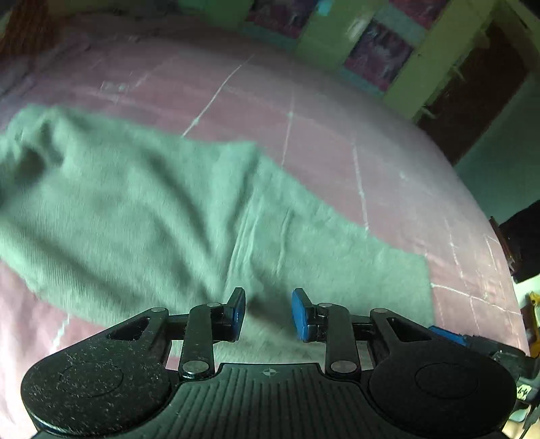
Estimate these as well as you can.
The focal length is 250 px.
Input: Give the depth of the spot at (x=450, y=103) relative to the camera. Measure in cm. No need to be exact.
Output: About 189 centimetres.
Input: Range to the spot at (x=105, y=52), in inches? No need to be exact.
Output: About 15 inches.
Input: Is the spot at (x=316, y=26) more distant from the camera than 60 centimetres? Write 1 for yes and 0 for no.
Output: 1
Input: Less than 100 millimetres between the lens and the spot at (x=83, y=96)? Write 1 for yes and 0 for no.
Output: 0
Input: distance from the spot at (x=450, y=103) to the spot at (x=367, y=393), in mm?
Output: About 2927 millimetres.
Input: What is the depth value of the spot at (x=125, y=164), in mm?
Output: About 212 millimetres.
